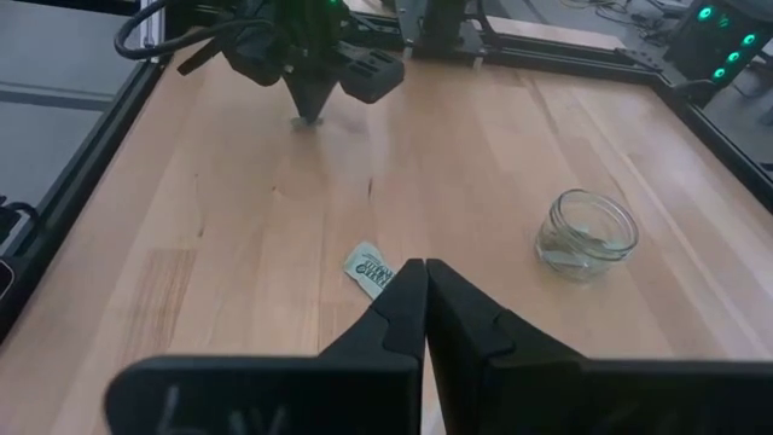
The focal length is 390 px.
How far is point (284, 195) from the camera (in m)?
0.35
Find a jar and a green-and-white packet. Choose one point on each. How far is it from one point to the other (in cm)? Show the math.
Jar: pixel (588, 231), depth ~ 33.9 cm
Green-and-white packet: pixel (366, 267), depth ~ 31.1 cm
Offset across the image ~ 19.4 cm
Depth offset = 33.9 - 31.1 = 2.8 cm
Straight-line distance = sqrt(offset across the image**2 + depth offset**2) = sqrt(19.4**2 + 2.8**2) = 19.6 cm
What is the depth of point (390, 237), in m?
0.34
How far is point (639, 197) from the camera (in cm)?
44.0
